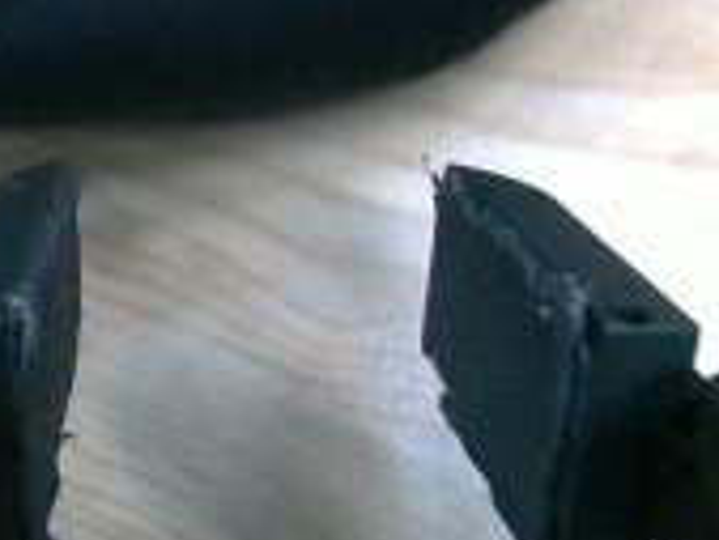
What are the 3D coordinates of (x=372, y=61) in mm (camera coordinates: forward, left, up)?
(136, -2, 30)

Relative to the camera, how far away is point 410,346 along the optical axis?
0.470 ft

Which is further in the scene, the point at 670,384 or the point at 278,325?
the point at 278,325

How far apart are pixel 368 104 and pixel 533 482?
87mm

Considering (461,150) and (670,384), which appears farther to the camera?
(461,150)

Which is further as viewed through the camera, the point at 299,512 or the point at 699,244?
the point at 699,244

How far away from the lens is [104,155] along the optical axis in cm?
14.2

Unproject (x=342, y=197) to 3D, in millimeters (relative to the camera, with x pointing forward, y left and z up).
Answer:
(152, 3, 12)

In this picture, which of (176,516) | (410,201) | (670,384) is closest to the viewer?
(670,384)

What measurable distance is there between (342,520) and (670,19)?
108 mm

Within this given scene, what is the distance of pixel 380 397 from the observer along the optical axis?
14.2 centimetres

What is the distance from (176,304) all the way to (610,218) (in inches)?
2.76

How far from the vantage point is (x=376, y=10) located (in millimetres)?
129

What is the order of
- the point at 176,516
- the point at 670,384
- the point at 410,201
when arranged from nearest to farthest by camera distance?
the point at 670,384 → the point at 176,516 → the point at 410,201

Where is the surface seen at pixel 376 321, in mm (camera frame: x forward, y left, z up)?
(146, -2, -8)

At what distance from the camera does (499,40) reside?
16.6 cm

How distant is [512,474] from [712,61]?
0.371 feet

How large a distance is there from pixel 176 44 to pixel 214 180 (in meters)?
0.033

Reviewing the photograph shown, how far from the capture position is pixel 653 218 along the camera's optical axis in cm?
15.9

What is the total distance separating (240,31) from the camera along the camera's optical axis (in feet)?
0.394

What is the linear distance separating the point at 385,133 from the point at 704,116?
55 mm

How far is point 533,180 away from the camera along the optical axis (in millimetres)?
160

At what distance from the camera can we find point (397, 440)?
0.139m
